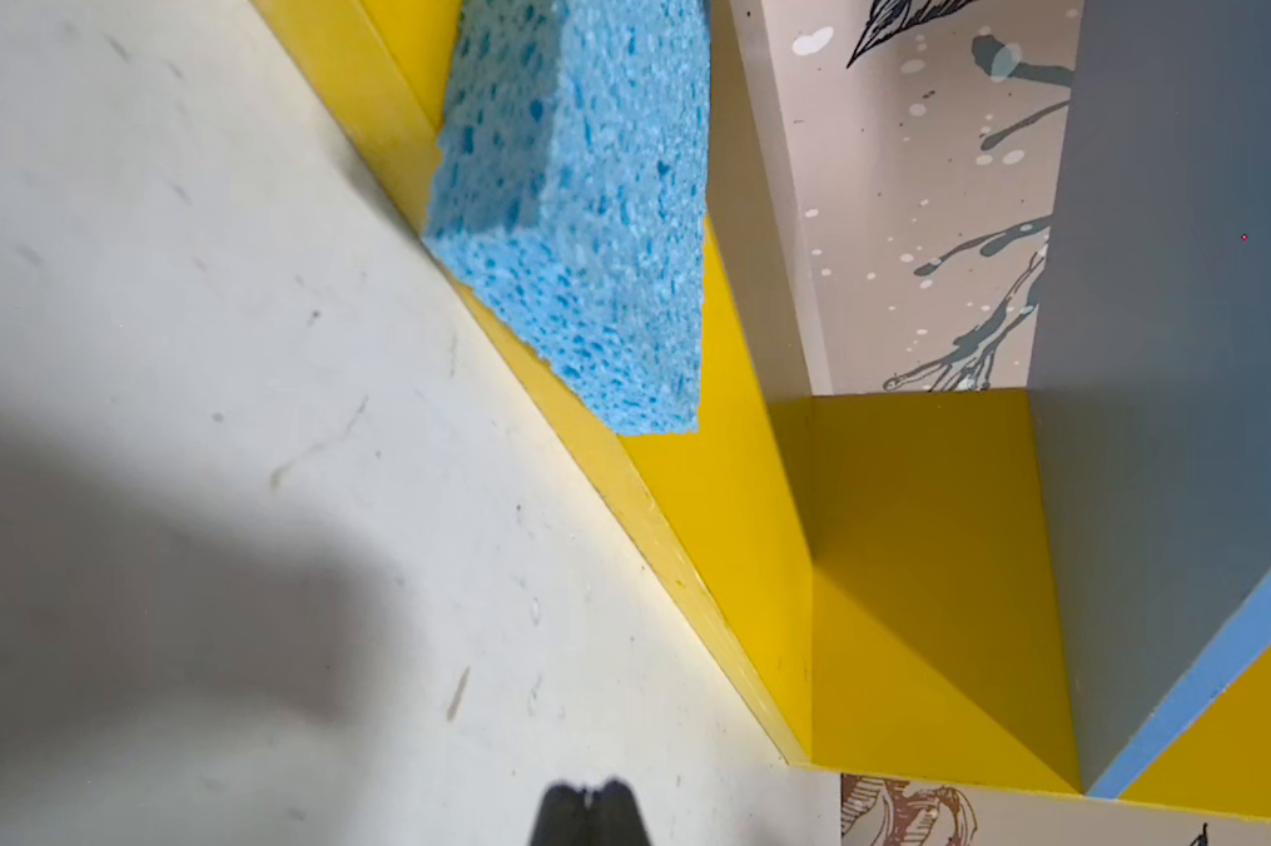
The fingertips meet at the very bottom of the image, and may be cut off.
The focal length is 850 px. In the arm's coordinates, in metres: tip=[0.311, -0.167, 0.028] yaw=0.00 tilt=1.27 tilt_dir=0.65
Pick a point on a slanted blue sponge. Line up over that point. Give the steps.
Slanted blue sponge: pixel (565, 212)
Going straight down, the gripper lands at: (315, 786)
Gap right in the image ~ 0.005 m
Gap up in the image ~ 0.067 m
Image right, in the arm's axes = (cos(yaw), sin(yaw)) = (cos(0.00), sin(0.00)) = (1.000, 0.000)
Image up, in the arm's axes = (-sin(yaw), cos(yaw)) = (0.000, 1.000)
Move = gap right * image right + gap up * image up = 0.005 * (1.000, 0.000) + 0.067 * (0.000, 1.000) = (0.005, 0.067) m
New position = tip + move = (0.311, -0.167) + (0.005, 0.067) = (0.316, -0.100) m
Distance to move = sqrt(0.005**2 + 0.067**2) = 0.067 m
Lined up to begin with (within 0.02 m)? 0.067 >= 0.02, so no
